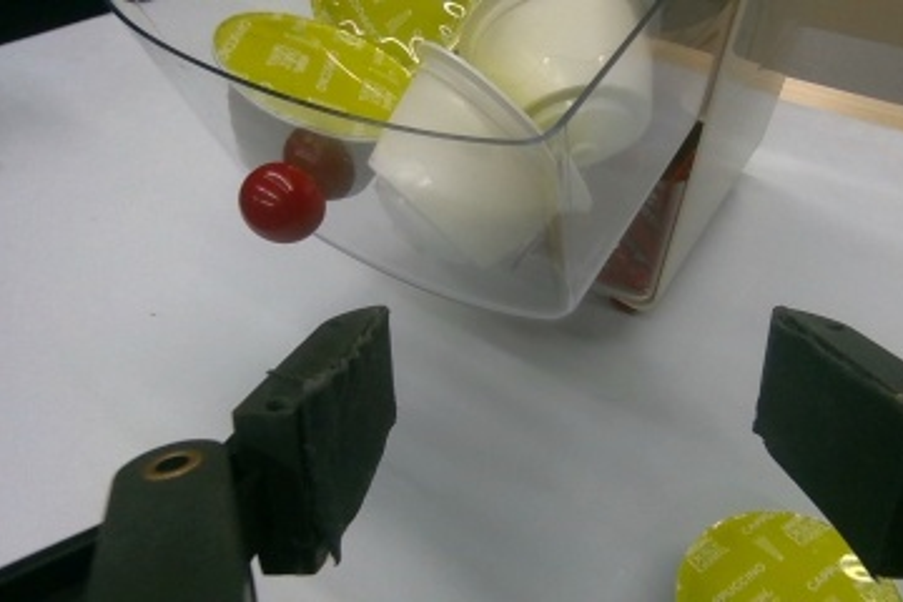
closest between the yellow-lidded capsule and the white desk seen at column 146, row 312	yellow-lidded capsule
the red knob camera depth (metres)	0.111
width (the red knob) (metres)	0.016
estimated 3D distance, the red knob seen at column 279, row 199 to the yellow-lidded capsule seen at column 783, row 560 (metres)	0.152
